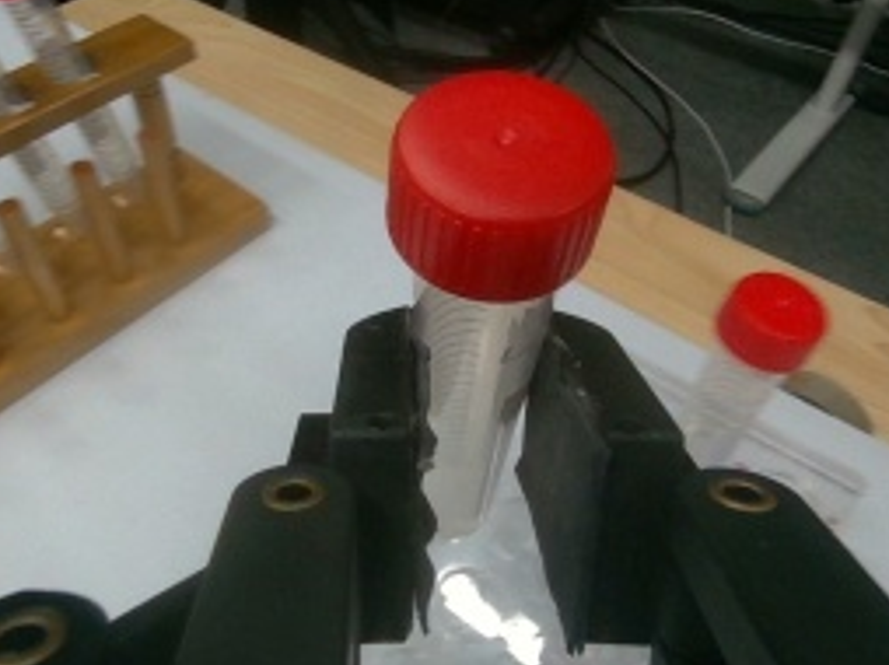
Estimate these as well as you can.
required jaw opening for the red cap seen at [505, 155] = 1.6 cm.
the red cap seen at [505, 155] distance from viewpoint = 5.5 cm.
